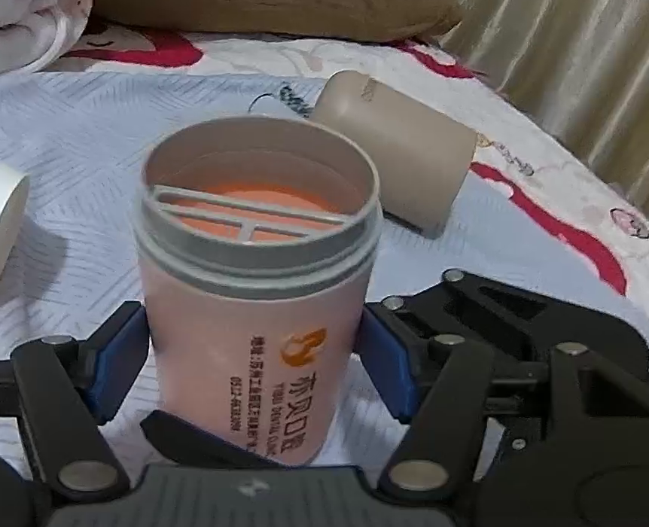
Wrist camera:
Point (196, 85) is it farther from camera than point (564, 364)? (yes/no)
=> yes
What's the 3D distance point (564, 364) to point (604, 260) (centimetres)? Tell me briefly.
=> Roughly 53.7 cm.
What's nearer the camera in this picture, point (604, 260) or point (514, 260)? Tell me briefly.
=> Pretty sure it's point (514, 260).
For this image, is point (602, 252) less than 32 cm away from the camera? (yes/no)
=> no
From the viewpoint of this shot, is point (431, 421) under 10 cm away? (yes/no)
=> yes
I need the actual distance from point (30, 248) to point (602, 252), not the on-screen one. (Unit: centimetres) Tell me briefly.
=> Approximately 57.0 cm.
I'm checking: point (30, 248) further than 40 cm from the camera? (yes/no)
=> no
